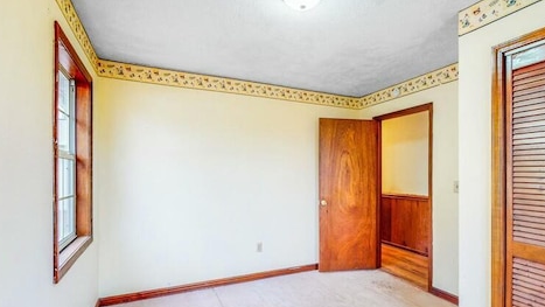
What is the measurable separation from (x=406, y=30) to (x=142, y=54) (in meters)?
2.17

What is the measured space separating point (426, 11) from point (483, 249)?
1535mm

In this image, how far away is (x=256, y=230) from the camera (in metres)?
3.46

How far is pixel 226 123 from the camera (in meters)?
3.38

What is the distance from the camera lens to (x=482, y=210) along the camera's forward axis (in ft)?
5.85

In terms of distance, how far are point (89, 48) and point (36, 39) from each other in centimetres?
119

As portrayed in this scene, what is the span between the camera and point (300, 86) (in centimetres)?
370

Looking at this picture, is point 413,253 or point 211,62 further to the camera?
point 413,253

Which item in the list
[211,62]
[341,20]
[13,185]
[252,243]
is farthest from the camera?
[252,243]

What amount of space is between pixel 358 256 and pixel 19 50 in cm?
366

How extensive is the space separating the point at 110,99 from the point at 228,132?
116 centimetres

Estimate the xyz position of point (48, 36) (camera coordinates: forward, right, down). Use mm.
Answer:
(1602, -1129, -585)

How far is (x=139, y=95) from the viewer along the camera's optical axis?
3.03 meters

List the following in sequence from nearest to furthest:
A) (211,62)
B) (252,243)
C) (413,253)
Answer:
1. (211,62)
2. (252,243)
3. (413,253)

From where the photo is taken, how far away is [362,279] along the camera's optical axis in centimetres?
339

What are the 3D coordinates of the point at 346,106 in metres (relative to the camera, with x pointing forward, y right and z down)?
(4.10, 1.00, -0.62)

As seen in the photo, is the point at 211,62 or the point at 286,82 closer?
the point at 211,62

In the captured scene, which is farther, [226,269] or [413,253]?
[413,253]

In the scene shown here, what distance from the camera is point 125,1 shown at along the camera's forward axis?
193 centimetres

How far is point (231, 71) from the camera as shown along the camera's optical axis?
3173 millimetres

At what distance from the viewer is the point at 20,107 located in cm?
127

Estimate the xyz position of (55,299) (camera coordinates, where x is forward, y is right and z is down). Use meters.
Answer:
(1.60, -1.15, 0.78)

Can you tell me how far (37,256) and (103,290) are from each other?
171cm
